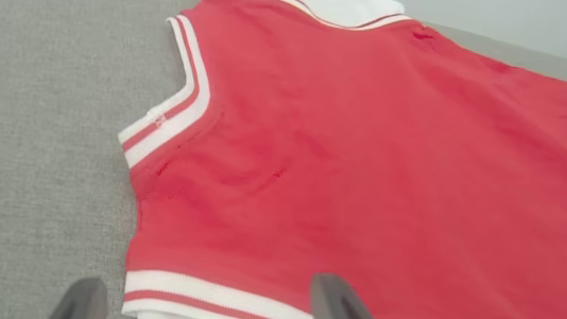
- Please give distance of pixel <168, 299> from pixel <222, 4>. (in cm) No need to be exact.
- Best guess: 26 centimetres.
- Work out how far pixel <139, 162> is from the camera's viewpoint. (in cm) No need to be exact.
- Estimated at 22 centimetres.
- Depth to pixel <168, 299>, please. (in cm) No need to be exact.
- About 19 centimetres from the camera.
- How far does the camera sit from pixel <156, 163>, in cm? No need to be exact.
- 22 centimetres from the camera.
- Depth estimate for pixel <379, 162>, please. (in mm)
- 298 millimetres from the camera.
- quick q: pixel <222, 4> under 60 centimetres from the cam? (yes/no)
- Yes
